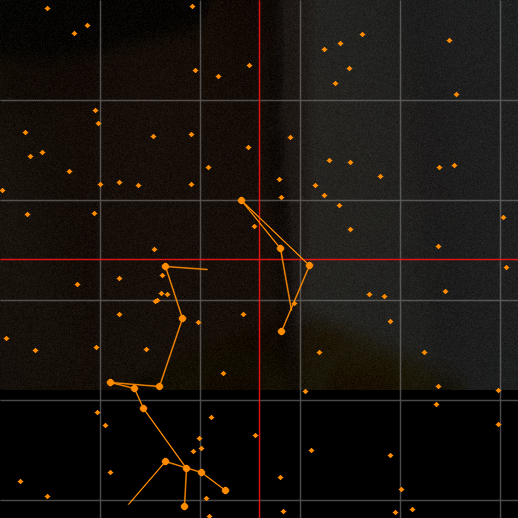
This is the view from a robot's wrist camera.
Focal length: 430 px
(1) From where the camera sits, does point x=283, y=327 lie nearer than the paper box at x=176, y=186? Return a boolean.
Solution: True
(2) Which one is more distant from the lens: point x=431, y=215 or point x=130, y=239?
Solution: My answer is point x=431, y=215.
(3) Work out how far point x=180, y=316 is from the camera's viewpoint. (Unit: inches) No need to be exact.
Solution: Somewhere near 6 inches.
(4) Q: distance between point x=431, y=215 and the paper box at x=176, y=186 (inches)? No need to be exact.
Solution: That's roughly 16 inches.
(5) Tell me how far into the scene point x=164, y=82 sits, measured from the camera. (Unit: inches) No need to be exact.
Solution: Point x=164, y=82 sits about 6 inches away.
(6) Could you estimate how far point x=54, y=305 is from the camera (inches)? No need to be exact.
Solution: 7 inches, roughly.
